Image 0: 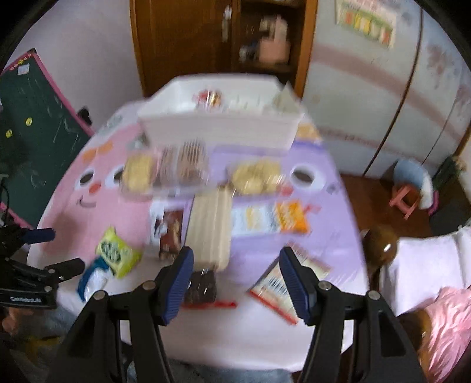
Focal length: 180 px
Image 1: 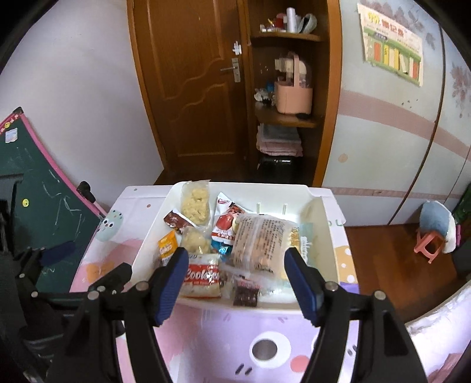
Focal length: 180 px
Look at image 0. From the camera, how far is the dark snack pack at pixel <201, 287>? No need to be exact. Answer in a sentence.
As far as I can tell, the dark snack pack at pixel <201, 287> is 19 cm from the camera.
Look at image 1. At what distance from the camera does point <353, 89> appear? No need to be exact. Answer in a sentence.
As far as I can tell, point <353, 89> is 51 cm from the camera.
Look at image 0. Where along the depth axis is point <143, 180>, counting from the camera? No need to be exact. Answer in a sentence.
As far as I can tell, point <143, 180> is 26 cm from the camera.
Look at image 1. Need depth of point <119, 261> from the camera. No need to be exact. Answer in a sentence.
The depth at point <119, 261> is 34 cm.
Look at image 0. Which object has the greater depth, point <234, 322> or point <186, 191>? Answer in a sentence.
When point <234, 322> and point <186, 191> are compared by camera distance, the farther is point <186, 191>.
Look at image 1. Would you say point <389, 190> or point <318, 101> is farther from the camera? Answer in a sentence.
Of point <389, 190> and point <318, 101>, the one with the larger depth is point <389, 190>.
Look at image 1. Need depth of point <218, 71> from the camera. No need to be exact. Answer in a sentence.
Looking through the camera, point <218, 71> is about 104 cm away.
